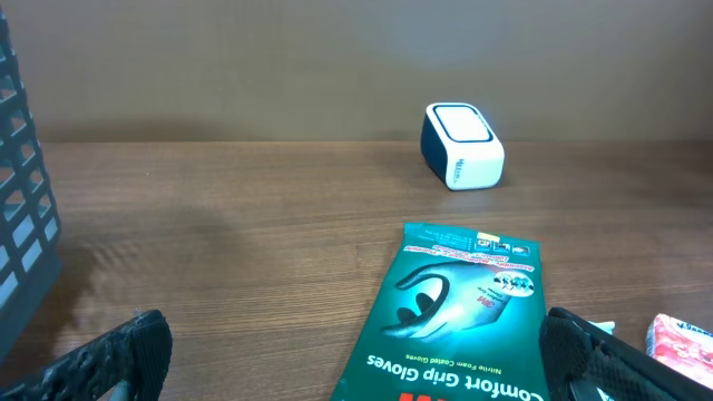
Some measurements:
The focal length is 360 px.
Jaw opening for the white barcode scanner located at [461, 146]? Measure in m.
~0.113 m
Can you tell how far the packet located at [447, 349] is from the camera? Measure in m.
~0.256 m
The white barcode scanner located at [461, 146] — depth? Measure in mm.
~479 mm
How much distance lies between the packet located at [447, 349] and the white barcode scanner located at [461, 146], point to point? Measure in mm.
~295 mm
